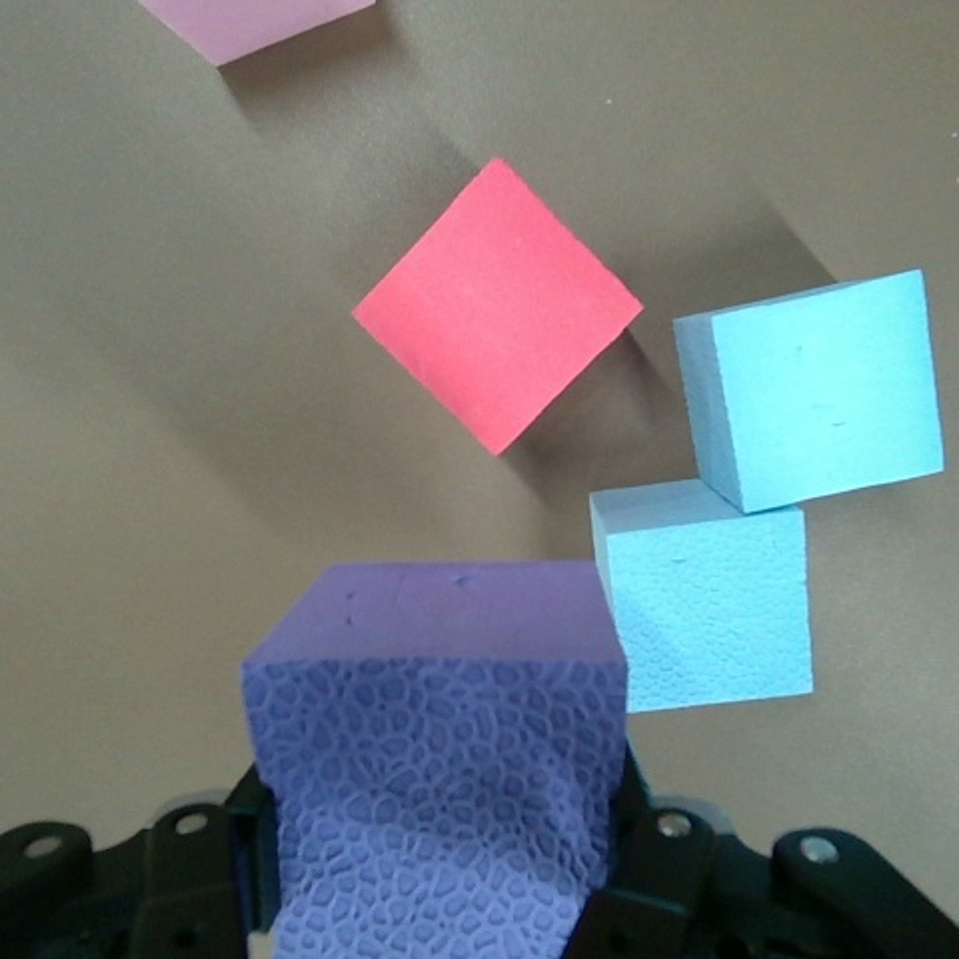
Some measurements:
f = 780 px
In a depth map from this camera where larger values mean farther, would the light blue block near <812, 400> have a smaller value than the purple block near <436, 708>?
no
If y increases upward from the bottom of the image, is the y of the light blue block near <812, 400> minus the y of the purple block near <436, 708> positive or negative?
positive
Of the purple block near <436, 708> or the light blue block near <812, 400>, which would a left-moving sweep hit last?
the purple block
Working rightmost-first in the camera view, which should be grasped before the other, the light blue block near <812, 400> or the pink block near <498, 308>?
the light blue block
